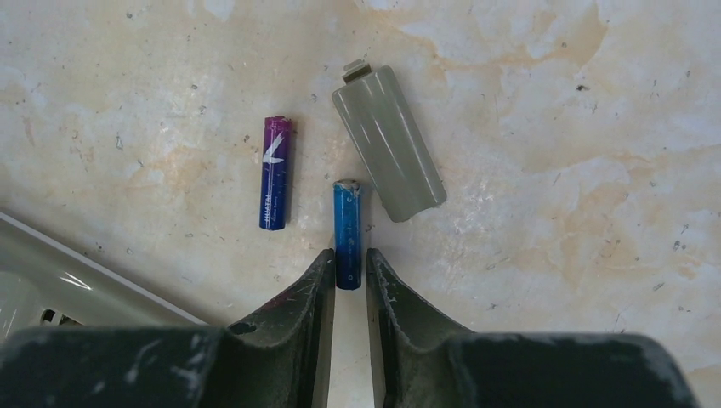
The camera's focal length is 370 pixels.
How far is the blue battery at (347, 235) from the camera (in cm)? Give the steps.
Real span ≈ 4.3 cm
Edge pixels: (347, 179), (348, 289)
Apparent span = sqrt((348 - 347)^2 + (289 - 179)^2) = 110 px
Depth = focal length * real span / apparent span = 370 * 4.3 / 110 = 14.5 cm
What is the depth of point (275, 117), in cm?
13.4
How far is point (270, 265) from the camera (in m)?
0.155
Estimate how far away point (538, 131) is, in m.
0.139
